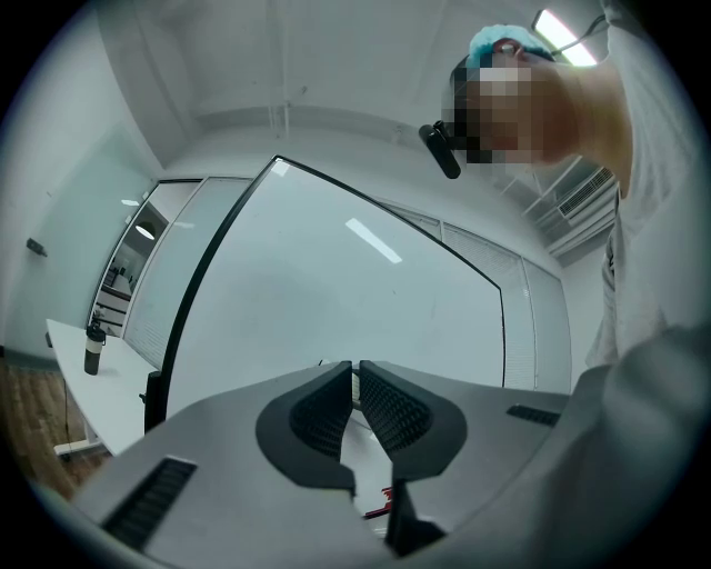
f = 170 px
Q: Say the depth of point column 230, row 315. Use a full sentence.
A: In camera coordinates, point column 230, row 315 has a depth of 25.4 centimetres.
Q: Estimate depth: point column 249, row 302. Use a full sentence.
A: The camera is separated from point column 249, row 302 by 27.5 centimetres.
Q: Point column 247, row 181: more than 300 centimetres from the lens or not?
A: no
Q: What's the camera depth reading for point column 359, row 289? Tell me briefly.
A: Point column 359, row 289 is at a depth of 38.3 centimetres.
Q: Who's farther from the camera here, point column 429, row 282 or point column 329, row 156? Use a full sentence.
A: As for point column 429, row 282 and point column 329, row 156, the farther away is point column 329, row 156.
